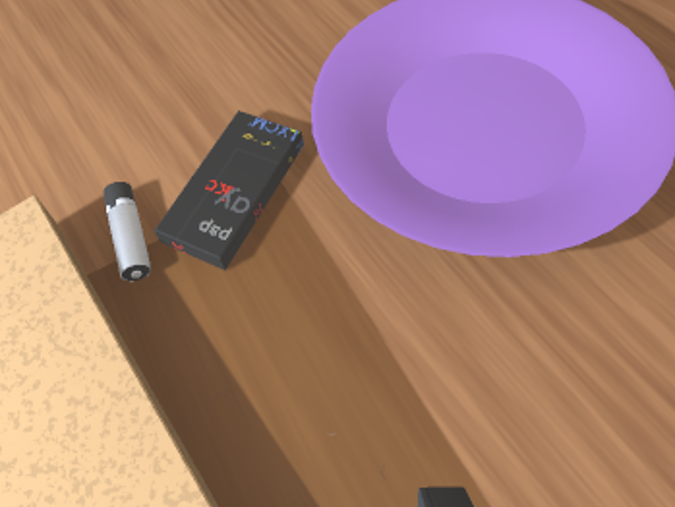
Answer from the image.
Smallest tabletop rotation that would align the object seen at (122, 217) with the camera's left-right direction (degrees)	70
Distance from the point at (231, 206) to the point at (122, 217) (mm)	52
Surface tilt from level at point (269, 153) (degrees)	1
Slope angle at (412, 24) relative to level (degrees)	25
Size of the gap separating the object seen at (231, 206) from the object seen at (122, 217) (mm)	6
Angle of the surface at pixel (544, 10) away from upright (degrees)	65
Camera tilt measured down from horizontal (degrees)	61
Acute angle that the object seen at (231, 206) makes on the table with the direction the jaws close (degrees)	62
